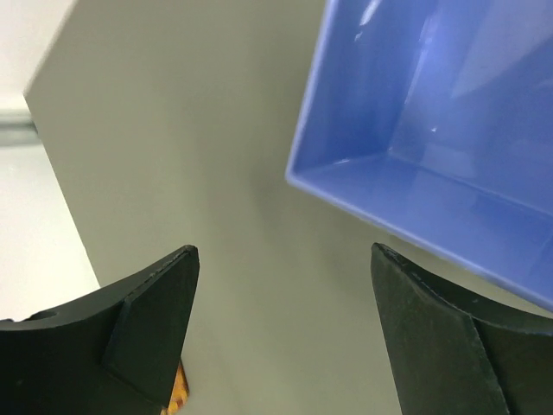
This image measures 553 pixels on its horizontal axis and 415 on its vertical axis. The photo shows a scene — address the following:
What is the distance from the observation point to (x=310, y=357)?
20.4 centimetres

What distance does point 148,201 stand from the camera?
264 mm

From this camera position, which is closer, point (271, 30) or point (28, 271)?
point (271, 30)

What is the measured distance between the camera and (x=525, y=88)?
116 mm

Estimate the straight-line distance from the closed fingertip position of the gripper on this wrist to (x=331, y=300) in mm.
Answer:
55

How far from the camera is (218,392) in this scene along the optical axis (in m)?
0.272

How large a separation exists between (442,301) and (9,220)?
0.446 meters

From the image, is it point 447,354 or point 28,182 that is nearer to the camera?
point 447,354

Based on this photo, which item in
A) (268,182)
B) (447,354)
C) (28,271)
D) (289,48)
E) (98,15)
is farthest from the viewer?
(28,271)

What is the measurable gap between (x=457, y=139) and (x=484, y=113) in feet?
0.041

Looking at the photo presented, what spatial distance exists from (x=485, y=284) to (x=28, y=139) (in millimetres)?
474

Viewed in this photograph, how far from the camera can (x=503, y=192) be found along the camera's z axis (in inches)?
4.99

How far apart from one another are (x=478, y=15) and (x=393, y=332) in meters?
0.115

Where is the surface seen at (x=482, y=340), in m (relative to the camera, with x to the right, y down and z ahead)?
(0.038, 0.025, 0.063)

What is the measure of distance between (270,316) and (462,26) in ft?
0.592

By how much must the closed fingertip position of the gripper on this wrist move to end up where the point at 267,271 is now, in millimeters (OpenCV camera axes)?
(-9, 19, 58)

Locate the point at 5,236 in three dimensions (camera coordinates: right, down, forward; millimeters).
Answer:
(-300, 31, 364)

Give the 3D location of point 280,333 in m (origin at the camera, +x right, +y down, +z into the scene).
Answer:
(0.000, 0.079, 0.214)

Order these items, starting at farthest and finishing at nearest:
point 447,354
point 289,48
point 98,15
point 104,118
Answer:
point 104,118, point 98,15, point 289,48, point 447,354

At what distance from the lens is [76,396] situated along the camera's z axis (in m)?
0.067

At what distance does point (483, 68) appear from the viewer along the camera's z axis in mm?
121

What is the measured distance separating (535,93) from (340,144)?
0.068 metres

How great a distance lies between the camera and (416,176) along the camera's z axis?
134mm

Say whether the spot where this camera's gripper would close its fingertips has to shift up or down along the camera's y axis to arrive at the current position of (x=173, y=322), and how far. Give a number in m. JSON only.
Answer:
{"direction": "down", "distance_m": 0.020}

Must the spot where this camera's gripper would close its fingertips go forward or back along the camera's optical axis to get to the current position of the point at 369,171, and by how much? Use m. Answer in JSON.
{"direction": "back", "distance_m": 0.018}

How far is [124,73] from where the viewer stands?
0.795 ft
